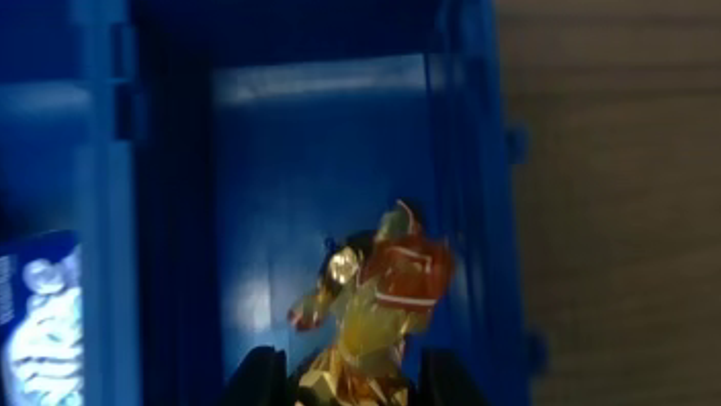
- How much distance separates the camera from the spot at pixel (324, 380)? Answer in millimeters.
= 86
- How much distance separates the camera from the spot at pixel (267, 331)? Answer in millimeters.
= 236
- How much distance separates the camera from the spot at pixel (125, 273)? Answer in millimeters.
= 160
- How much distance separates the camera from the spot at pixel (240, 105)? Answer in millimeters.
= 240
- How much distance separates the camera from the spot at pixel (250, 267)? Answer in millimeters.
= 237
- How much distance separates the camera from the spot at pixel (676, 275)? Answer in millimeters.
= 243
